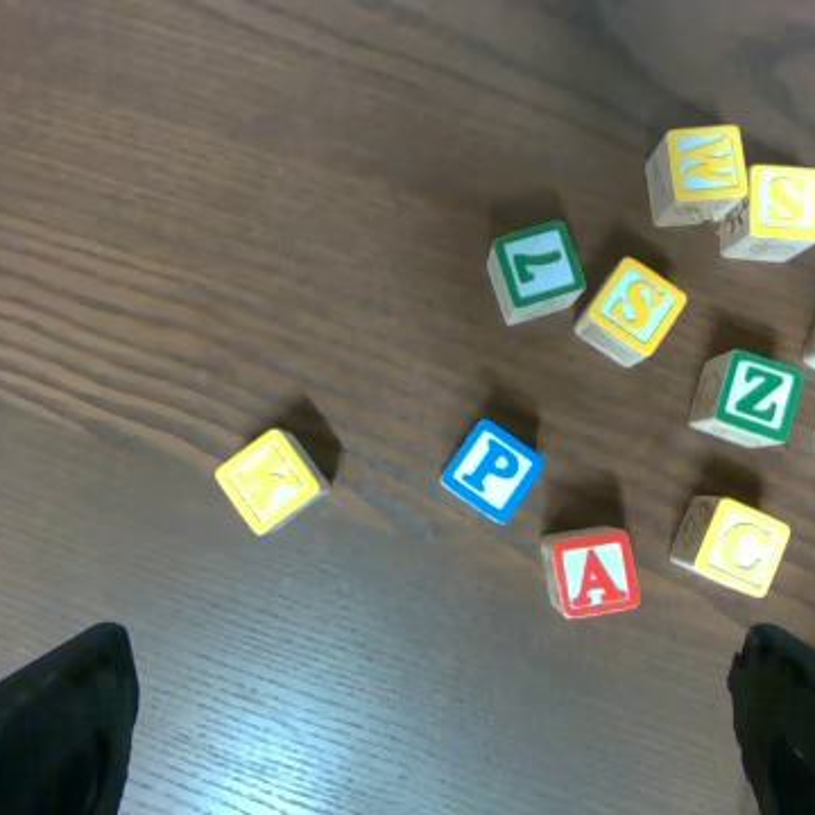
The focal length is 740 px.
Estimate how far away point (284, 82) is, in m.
0.327
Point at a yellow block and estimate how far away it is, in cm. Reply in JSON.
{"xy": [270, 478], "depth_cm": 27.9}
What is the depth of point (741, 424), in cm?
28.2
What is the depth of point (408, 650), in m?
0.302
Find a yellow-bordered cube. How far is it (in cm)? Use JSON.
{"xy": [732, 539], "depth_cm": 27.8}
